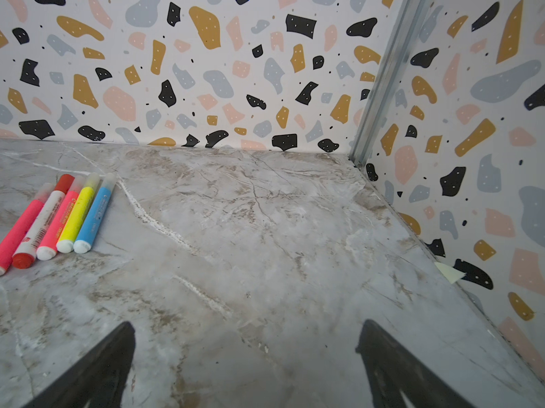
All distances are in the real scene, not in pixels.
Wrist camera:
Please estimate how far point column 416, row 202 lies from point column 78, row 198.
Around 50.2 cm
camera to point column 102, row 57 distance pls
Around 36.5 cm
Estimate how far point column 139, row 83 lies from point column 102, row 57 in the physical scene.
Around 6.6 cm
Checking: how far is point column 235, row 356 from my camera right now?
Around 17.9 cm
